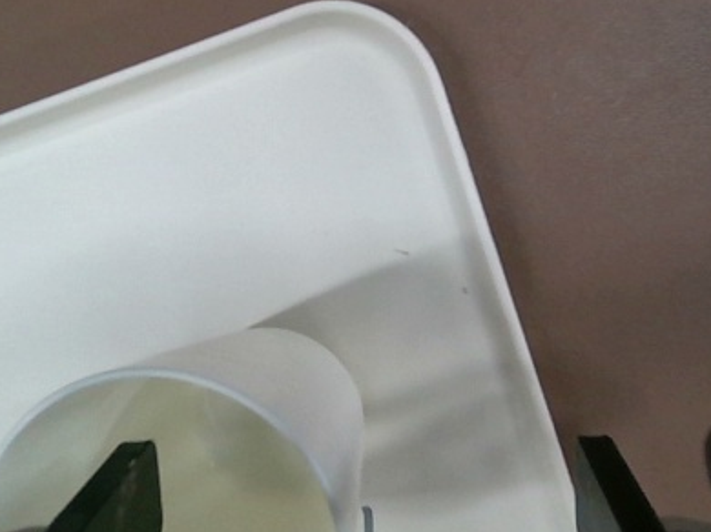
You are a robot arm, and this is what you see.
Q1. fingers to the cup at (232,527) how far
Give it in centimeters.
A1. My estimate: 6.5 cm.

Q2. find the forward offset of the tray at (268,175) from the fingertips along the approach axis
Give it in centimeters.
A2. The tray at (268,175): 6.1 cm.

Q3. Sideways distance, fingertips to the tray at (268,175)? Give it in centimeters.
A3. Probably 3.3 cm to the left.

Q4. wrist cam says up or down from the gripper's centerline for the tray at (268,175)?
A4. Move the hand up.

